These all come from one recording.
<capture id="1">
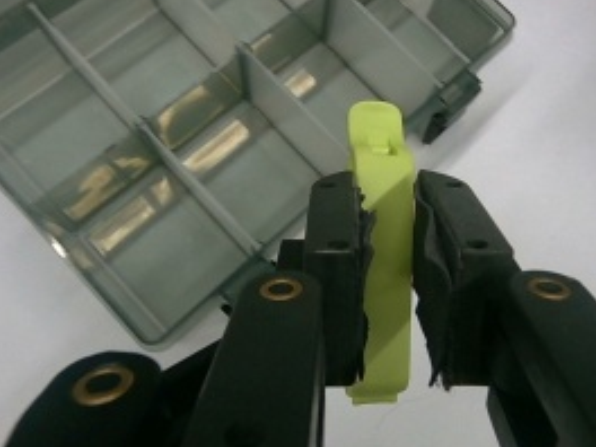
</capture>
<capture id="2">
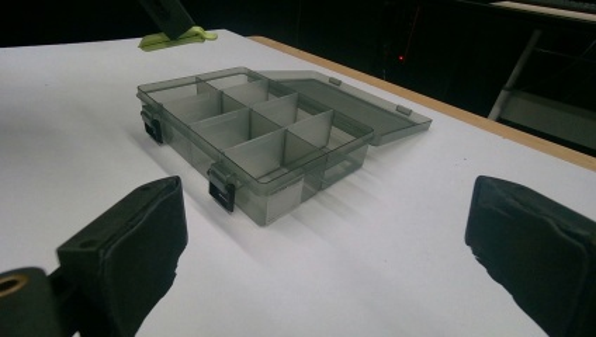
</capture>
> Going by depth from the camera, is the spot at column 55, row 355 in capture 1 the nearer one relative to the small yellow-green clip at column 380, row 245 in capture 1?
Nope
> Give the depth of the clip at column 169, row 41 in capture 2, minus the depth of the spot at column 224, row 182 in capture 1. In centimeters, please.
3.7cm
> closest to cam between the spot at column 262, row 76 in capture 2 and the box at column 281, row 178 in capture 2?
The box at column 281, row 178 in capture 2
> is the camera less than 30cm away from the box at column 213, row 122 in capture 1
Yep
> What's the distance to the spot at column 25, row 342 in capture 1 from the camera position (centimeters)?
20.6cm
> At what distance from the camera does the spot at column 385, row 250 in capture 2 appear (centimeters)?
21.4cm
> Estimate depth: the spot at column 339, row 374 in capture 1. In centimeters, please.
8.1cm
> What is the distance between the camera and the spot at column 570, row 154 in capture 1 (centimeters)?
23.3cm
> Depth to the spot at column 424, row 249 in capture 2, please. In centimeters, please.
21.8cm
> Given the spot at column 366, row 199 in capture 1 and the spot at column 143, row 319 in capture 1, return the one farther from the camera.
The spot at column 143, row 319 in capture 1
